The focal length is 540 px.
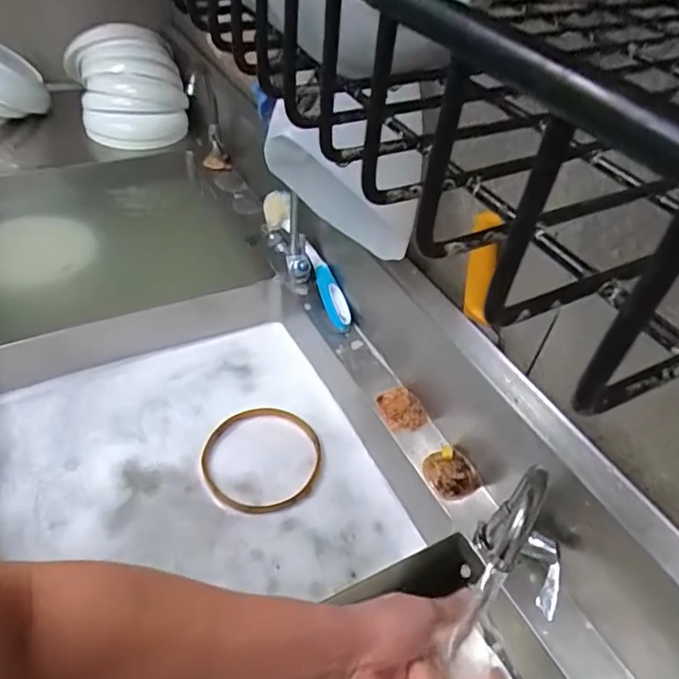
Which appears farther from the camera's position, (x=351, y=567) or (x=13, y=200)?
(x=13, y=200)

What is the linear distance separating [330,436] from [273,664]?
1.520ft

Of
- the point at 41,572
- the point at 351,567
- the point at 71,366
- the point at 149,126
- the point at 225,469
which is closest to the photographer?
the point at 41,572

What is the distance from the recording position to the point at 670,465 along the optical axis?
46.9 centimetres

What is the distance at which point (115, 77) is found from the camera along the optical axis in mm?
1292

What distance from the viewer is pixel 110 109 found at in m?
1.276

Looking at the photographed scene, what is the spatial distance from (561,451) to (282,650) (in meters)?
0.324

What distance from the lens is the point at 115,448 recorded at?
778 mm

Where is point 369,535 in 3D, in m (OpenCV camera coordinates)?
(0.040, 0.261, 0.716)

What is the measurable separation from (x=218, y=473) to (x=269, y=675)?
16.15 inches

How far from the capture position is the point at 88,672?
1.059ft

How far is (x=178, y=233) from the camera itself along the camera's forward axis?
1242 mm

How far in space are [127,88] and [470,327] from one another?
3.653ft

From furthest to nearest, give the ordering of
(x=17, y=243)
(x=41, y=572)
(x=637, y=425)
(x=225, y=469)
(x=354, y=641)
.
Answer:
1. (x=17, y=243)
2. (x=225, y=469)
3. (x=637, y=425)
4. (x=354, y=641)
5. (x=41, y=572)

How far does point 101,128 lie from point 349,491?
107.1 centimetres

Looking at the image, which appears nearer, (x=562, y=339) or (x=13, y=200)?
(x=562, y=339)

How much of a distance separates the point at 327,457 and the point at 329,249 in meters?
0.342

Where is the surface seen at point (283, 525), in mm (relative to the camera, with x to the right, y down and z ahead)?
(-73, 244, 708)

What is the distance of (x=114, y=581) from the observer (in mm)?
349

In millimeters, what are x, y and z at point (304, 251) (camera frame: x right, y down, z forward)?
(-56, -143, 879)

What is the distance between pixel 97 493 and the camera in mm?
727

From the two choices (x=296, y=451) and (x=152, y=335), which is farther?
(x=152, y=335)

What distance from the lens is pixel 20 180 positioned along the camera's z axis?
1.222 metres
